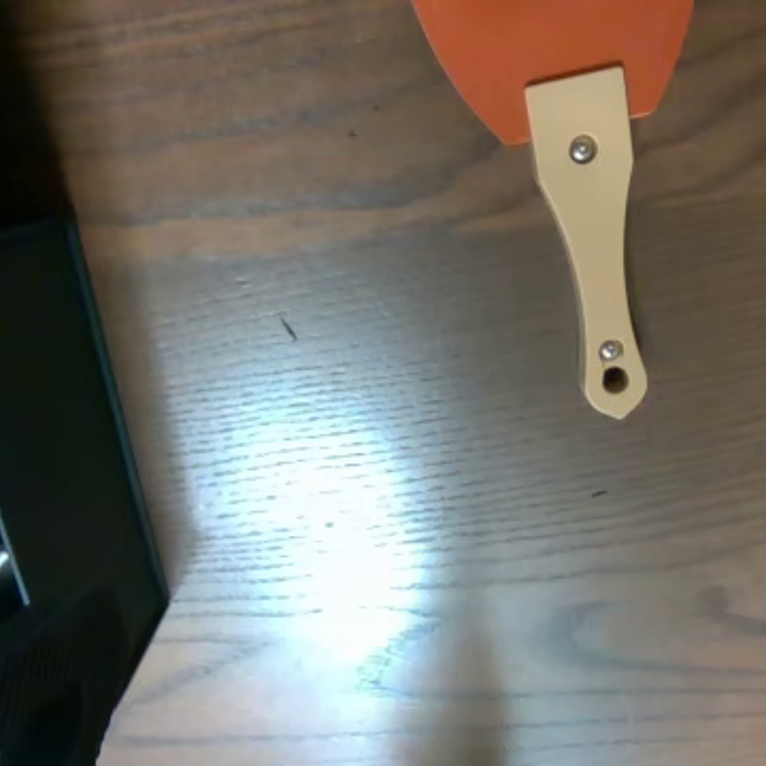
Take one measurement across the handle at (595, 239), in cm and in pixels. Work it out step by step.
Physical span ≈ 12.6 cm
Endpoints: (573, 78), (620, 417)
Apparent span = √((620 - 573)² + (417 - 78)²) = 342 px
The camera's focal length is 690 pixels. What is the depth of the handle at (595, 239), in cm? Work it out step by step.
Distance from the camera = focal length · physical span / apparent span = 690 · 12.6 / 342 = 25.4 cm
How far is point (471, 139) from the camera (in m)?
0.252
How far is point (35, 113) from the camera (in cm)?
24.6
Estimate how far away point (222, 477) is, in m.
0.299
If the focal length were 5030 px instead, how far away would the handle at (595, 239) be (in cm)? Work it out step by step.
Distance from the camera = focal length · physical span / apparent span = 5030 · 12.6 / 342 = 185.3 cm
